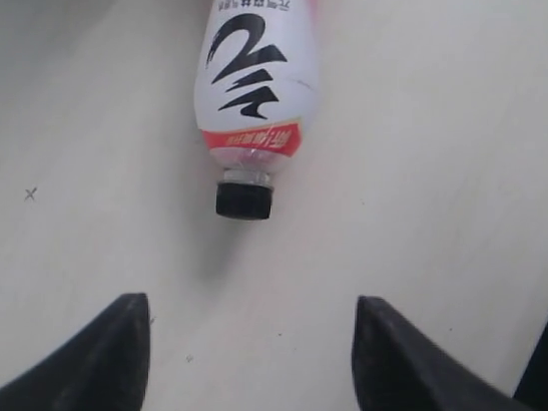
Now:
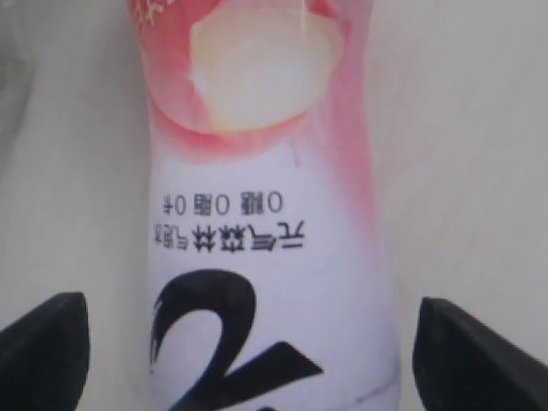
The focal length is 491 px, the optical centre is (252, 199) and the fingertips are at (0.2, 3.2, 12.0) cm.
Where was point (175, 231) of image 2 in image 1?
[232, 0]
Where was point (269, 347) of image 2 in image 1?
[267, 46]
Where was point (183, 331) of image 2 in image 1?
[230, 40]
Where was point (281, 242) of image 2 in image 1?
[279, 6]
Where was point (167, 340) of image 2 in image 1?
[220, 47]
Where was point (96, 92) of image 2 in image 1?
out of view
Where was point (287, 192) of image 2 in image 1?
out of view
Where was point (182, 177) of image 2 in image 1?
out of view
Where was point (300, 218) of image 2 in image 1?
out of view
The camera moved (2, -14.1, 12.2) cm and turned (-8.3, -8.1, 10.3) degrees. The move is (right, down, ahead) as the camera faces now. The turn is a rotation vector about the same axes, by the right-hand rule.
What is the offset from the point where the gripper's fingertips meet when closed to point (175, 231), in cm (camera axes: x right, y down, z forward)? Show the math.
Match in image 1: (232, 0)
Lens distortion: small
Without the rotation = (232, 0) rotated by (8.3, 8.1, -10.3) degrees = (258, -87)
Disparity in y = -87 - 231 = -318 px
Pixels from centre = -87 - 199 = -286 px
Depth = (focal length · move down - pixels from centre · move ahead) / disparity = (491 · (-14.1) - (-286) · 12.2) / (-318) = (-6923.1 - (-3489.2)) / (-318) = -3433.9 / (-318) = 10.8 cm
Right of the camera = (x - centre x) · depth / focal length = (175 - 252) · 10.8 / 491 = -1.7 cm
Down from the camera = (y - centre y) · depth / focal length = (231 - 199) · 10.8 / 491 = 0.7 cm
From the fingertips = (right, down, depth) - fingertips = (-1.7, 0.7, 10.8) - (0.2, 3.2, 12.0) = (-1.9, -2.5, -1.2) cm
Would closing now pinch that exact spot? no
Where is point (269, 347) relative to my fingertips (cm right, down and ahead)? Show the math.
Match in image 1: (267, 46)
Lens distortion: small
Without the rotation = (267, 46) rotated by (8.3, 8.1, -10.3) degrees = (303, -45)
Disparity in y = -45 - 347 = -392 px
Pixels from centre = -45 - 199 = -244 px
Depth = (focal length · move down - pixels from centre · move ahead) / disparity = (491 · (-14.1) - (-244) · 12.2) / (-392) = (-6923.1 - (-2976.8)) / (-392) = -3946.3 / (-392) = 10.1 cm
Right of the camera = (x - centre x) · depth / focal length = (269 - 252) · 10.1 / 491 = 0.3 cm
Down from the camera = (y - centre y) · depth / focal length = (347 - 199) · 10.1 / 491 = 3.0 cm
From the fingertips = (right, down, depth) - fingertips = (0.3, 3.0, 10.1) - (0.2, 3.2, 12.0) = (0.1, -0.2, -1.9) cm
Would closing now pinch that exact spot? yes
